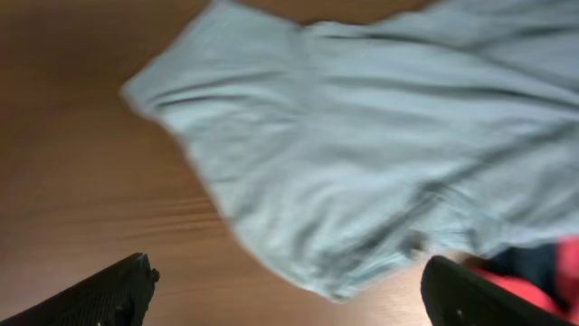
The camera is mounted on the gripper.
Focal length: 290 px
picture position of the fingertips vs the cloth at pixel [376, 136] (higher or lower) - Lower.
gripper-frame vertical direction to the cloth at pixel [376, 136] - Down.
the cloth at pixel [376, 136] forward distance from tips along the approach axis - 9.4 inches.
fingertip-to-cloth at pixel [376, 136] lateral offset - Right by 3.9 inches.
